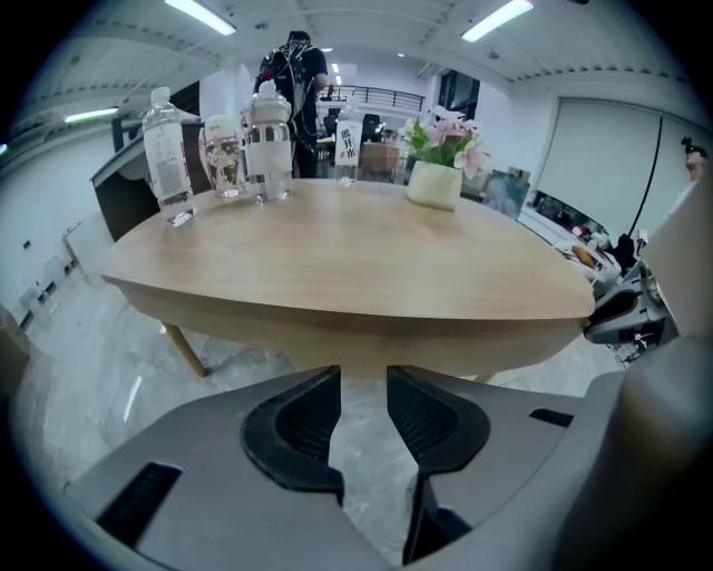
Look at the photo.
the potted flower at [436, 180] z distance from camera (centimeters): 25.1
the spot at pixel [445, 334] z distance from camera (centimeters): 9.3
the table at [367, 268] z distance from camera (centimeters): 11.9
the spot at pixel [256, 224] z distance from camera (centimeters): 17.1
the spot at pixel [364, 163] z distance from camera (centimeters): 243.3
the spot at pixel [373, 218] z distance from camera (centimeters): 20.3
